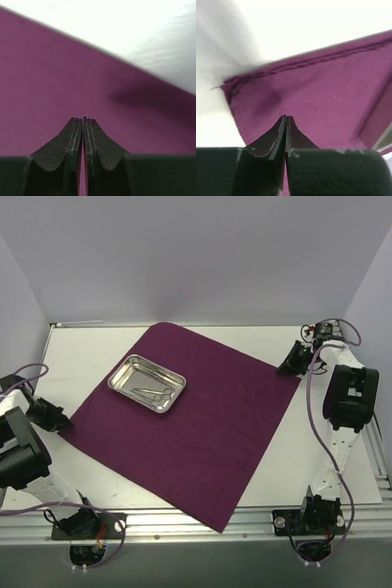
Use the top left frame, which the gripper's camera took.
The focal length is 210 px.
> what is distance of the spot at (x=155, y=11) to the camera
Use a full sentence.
The spot at (x=155, y=11) appears at a camera distance of 117 millimetres.
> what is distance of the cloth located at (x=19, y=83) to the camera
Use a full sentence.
The cloth located at (x=19, y=83) appears at a camera distance of 222 millimetres.
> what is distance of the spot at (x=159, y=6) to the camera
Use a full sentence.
The spot at (x=159, y=6) appears at a camera distance of 115 millimetres.
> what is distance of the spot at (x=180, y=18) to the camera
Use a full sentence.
The spot at (x=180, y=18) appears at a camera distance of 113 millimetres.
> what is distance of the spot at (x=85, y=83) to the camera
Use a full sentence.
The spot at (x=85, y=83) appears at a camera distance of 167 millimetres.
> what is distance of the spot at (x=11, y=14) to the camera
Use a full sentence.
The spot at (x=11, y=14) appears at a camera distance of 175 millimetres.
